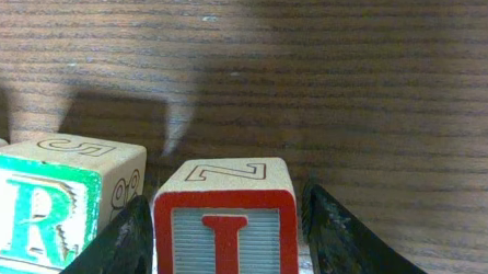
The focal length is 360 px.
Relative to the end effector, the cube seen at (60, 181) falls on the left.
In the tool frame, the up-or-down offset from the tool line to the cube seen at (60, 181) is 2.0 centimetres up.
